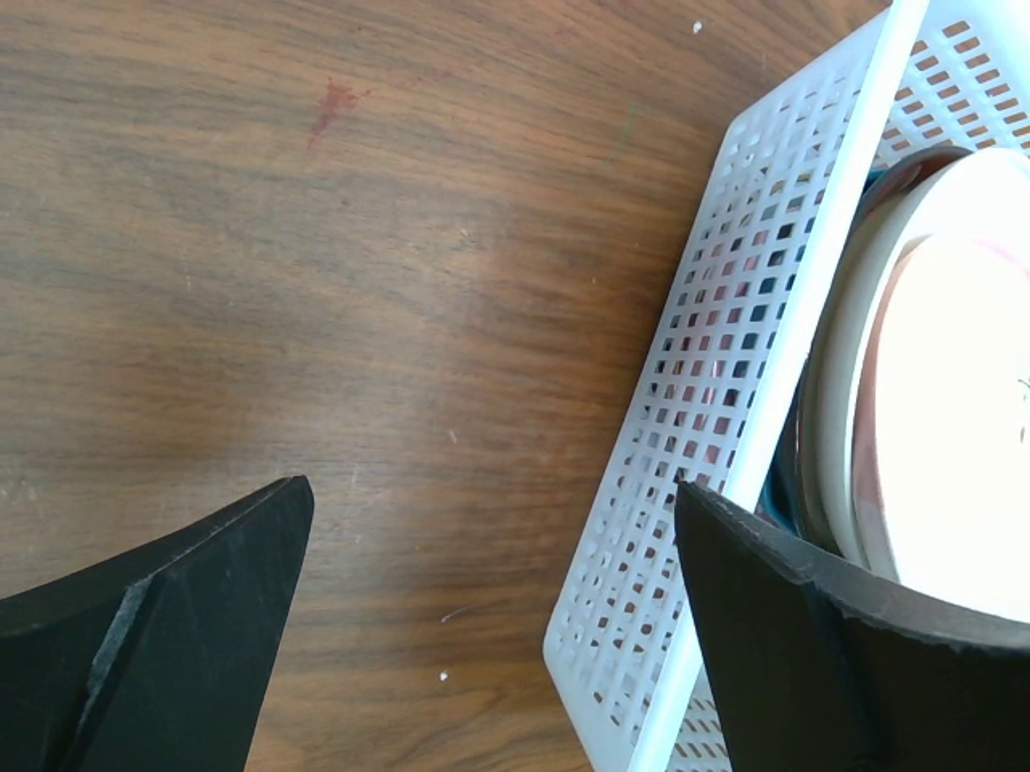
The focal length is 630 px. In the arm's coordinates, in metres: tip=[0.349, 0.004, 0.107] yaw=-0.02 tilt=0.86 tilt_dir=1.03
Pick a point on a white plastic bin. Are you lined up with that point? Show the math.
White plastic bin: pixel (935, 73)
Going straight down, the gripper lands at: (370, 429)
Offset right in the picture: about 0.217 m
Offset up in the picture: about 0.141 m
Picture right, in the arm's axes = (cos(yaw), sin(yaw)) = (cos(-0.02), sin(-0.02)) = (1.000, -0.020)
Picture up, in the arm's axes = (-sin(yaw), cos(yaw)) = (0.020, 1.000)
Move = offset right * picture right + offset up * picture up = 0.217 * (1.000, -0.020) + 0.141 * (0.020, 1.000) = (0.220, 0.137) m
New position = tip + move = (0.349, 0.004) + (0.220, 0.137) = (0.569, 0.141) m
Distance to move = sqrt(0.220^2 + 0.137^2) = 0.259 m
Lined up (within 0.02 m)? 0.259 >= 0.02, so no
